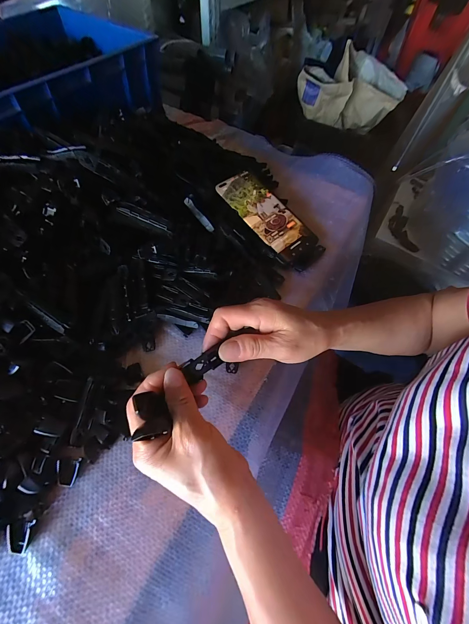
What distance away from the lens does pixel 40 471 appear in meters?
0.249

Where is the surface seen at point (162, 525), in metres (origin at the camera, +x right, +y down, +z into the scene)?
(-0.063, 0.187, 0.239)

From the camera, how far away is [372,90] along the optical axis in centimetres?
92.8

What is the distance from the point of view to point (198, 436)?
0.192 metres

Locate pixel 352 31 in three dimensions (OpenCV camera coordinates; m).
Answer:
(0.753, -1.792, 1.744)

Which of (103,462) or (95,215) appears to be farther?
(95,215)

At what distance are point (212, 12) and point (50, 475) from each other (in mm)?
1118

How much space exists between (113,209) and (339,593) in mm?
462

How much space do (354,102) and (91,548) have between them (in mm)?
1287

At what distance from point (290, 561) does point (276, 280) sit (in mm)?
282

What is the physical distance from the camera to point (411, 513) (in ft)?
0.585

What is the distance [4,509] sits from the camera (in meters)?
0.230

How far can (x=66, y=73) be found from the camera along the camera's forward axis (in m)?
0.390

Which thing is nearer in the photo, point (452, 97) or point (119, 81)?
point (119, 81)

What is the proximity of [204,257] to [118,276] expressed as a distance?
3.92 inches

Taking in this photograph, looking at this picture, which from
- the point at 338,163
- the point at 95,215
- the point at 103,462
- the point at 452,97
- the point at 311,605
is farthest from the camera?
the point at 452,97

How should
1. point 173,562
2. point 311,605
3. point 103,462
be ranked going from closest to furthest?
1. point 311,605
2. point 173,562
3. point 103,462

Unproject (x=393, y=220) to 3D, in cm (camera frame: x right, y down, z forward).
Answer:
(46.7, -27.0, 80.7)

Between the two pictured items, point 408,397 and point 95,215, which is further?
point 95,215

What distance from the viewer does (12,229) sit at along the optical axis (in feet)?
0.813

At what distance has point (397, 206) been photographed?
829 millimetres

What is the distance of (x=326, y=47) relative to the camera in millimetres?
1425

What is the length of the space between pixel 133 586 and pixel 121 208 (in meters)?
0.341
